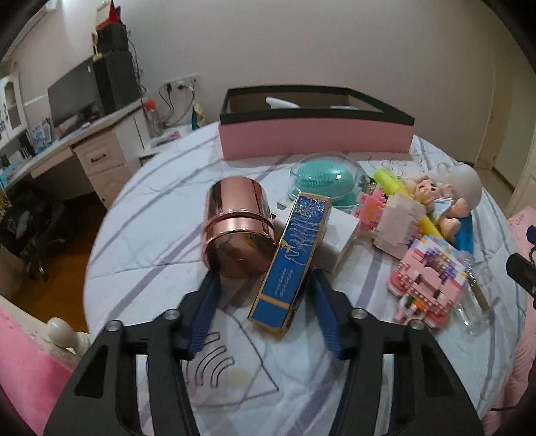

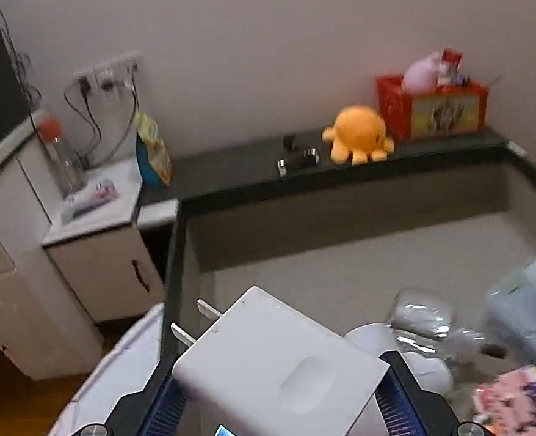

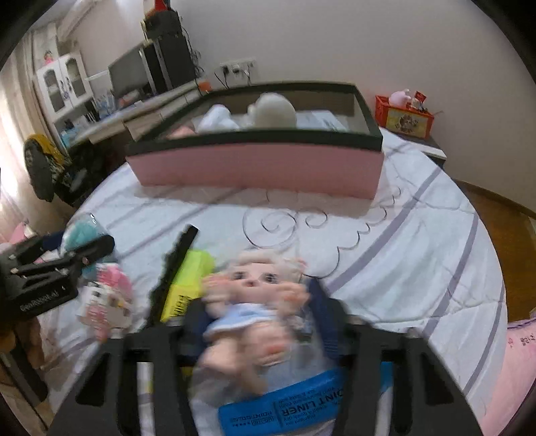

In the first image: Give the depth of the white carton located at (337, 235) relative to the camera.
12.0 cm
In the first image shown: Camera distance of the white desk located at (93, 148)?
72.1 cm
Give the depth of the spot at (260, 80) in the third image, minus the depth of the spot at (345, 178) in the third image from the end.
88.7 cm
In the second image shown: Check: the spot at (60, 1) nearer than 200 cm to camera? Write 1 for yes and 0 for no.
1
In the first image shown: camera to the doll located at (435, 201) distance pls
12.8 cm
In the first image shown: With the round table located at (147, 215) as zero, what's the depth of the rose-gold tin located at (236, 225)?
-6.4 cm
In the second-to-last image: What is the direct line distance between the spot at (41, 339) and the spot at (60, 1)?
103.4 cm
